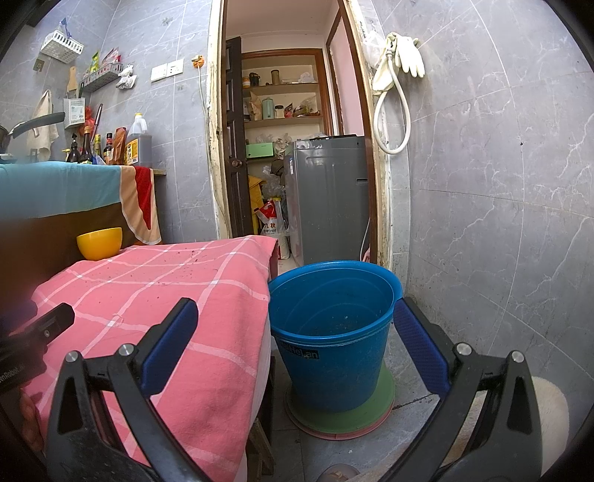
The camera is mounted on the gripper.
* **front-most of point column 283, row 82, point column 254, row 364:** point column 254, row 364
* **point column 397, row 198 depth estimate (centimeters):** 90.6
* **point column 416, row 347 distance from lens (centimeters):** 7.6
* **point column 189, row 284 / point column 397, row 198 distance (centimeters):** 89.2
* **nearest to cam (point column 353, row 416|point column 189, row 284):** point column 189, row 284
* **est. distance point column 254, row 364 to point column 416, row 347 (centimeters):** 16.8
